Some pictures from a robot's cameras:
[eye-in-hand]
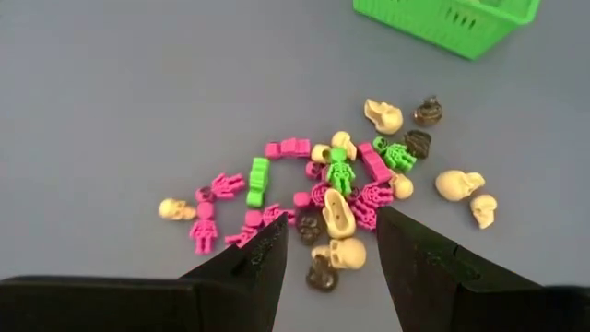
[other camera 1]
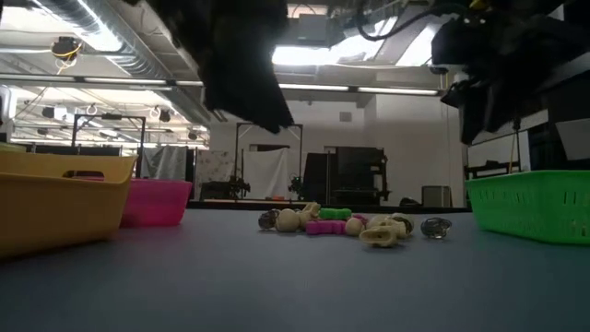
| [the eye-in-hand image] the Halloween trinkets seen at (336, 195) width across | 1.8 cm |
